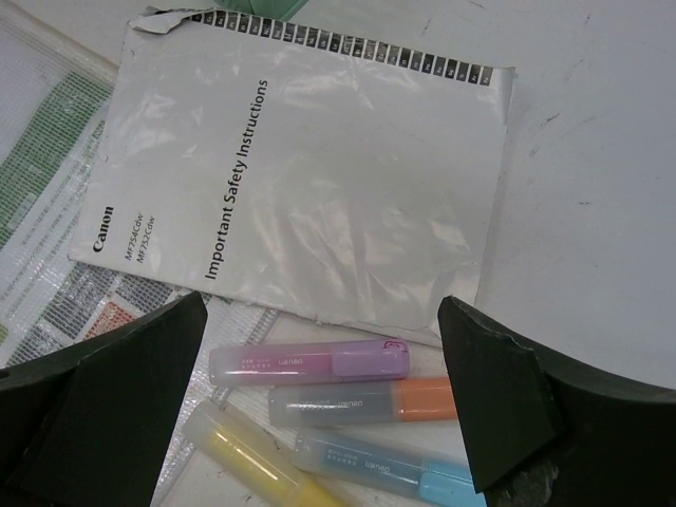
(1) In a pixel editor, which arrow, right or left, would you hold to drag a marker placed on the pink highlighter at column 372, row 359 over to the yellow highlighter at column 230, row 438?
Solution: Left.
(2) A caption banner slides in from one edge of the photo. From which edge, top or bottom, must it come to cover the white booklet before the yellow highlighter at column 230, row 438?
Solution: Top.
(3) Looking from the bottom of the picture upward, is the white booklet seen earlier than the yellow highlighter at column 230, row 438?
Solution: No.
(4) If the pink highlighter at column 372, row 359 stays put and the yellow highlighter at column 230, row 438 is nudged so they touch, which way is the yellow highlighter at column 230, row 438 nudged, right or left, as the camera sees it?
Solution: Right.
